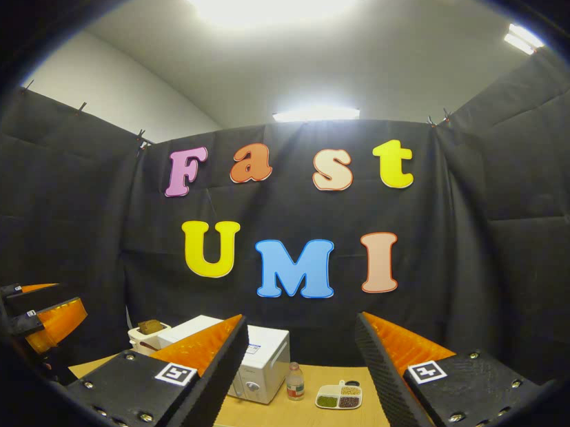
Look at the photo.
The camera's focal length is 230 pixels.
The small bottle at (294,381) sits 478 millimeters from the camera.
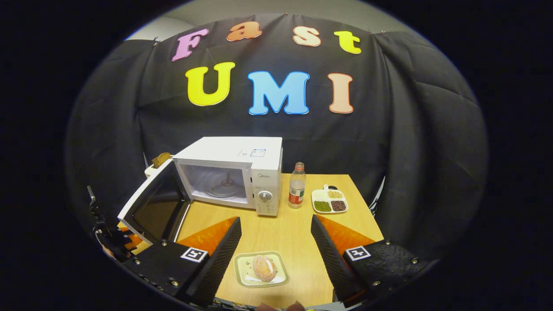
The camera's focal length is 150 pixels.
The surface at (191,238) sits 81 millimeters from the camera.
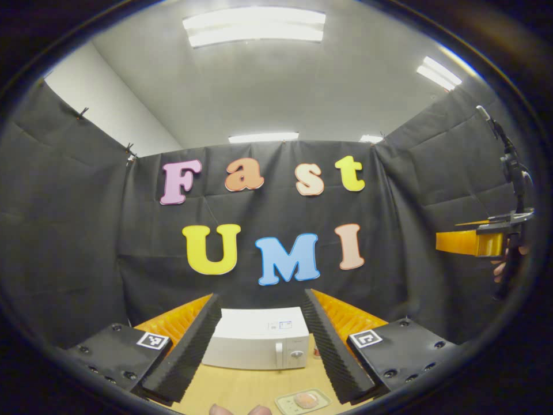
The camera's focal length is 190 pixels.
The surface at (163,87) sits 1754 millimeters from the camera.
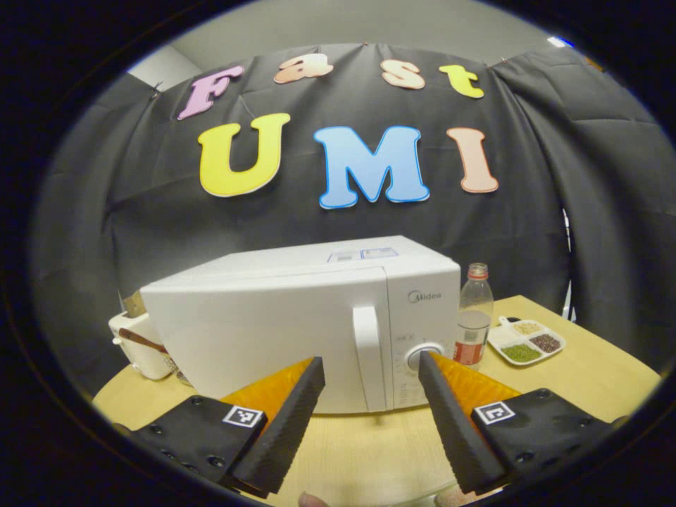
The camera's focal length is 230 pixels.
The microwave oven at (301,320) sits 216 millimeters from the camera.
